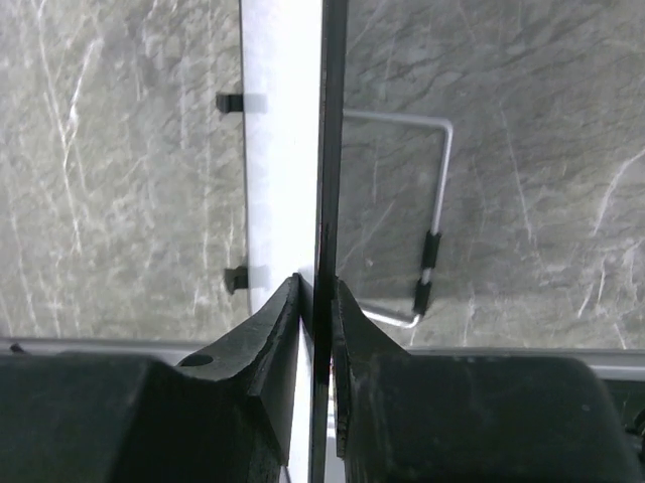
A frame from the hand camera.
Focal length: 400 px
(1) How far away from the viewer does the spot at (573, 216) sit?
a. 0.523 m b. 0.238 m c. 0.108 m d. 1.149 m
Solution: b. 0.238 m
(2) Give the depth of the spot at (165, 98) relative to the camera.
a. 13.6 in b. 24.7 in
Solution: a. 13.6 in
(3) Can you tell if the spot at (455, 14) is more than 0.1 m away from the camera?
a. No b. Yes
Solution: b. Yes
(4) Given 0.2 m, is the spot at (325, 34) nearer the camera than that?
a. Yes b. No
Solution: a. Yes
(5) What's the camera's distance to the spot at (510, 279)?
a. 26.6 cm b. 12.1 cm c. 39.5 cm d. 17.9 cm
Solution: a. 26.6 cm
